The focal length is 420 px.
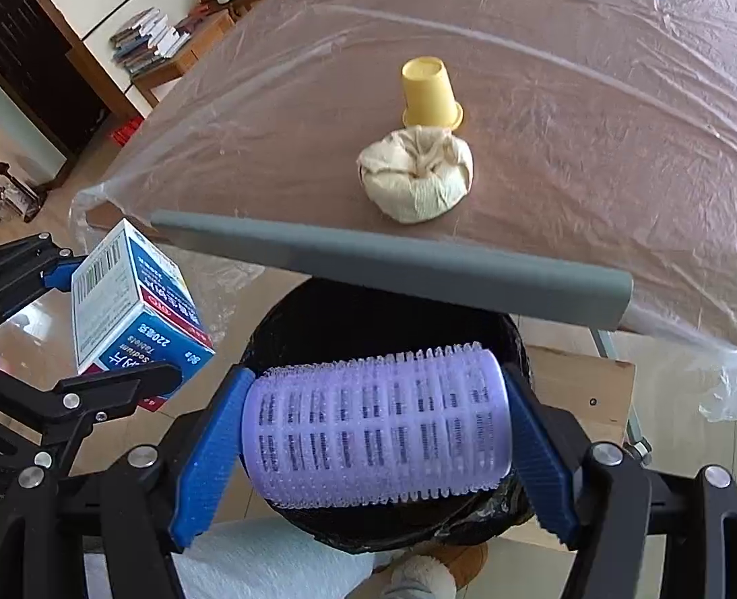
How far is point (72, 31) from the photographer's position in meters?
1.226

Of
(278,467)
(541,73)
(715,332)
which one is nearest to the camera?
(278,467)

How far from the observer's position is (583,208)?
17.9 cm

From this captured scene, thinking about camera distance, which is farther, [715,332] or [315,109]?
[315,109]

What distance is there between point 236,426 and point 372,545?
199 millimetres

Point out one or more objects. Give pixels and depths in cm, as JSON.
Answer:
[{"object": "upturned yellow cup", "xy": [430, 91], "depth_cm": 20.4}, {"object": "purple hair roller", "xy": [376, 428], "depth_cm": 10.0}, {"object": "grey bar", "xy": [390, 263], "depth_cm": 18.7}, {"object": "crumpled cream wad", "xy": [417, 182], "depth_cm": 19.0}, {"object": "plastic-covered table", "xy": [632, 122], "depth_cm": 19.1}]

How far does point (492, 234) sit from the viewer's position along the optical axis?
0.626 feet

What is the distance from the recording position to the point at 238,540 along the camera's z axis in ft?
1.085

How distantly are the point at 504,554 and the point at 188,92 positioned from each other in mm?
974

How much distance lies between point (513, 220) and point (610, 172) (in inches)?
2.46

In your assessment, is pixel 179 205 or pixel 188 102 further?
pixel 188 102

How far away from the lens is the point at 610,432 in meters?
0.422

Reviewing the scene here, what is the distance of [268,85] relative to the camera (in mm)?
336

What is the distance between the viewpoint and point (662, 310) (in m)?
0.146

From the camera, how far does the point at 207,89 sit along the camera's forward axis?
15.11 inches

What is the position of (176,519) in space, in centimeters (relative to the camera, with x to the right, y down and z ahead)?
(-3.6, 4.2, 6.4)

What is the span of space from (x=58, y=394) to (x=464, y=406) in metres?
0.144

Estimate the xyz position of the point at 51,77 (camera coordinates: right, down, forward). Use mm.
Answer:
(-2438, -1633, 2124)
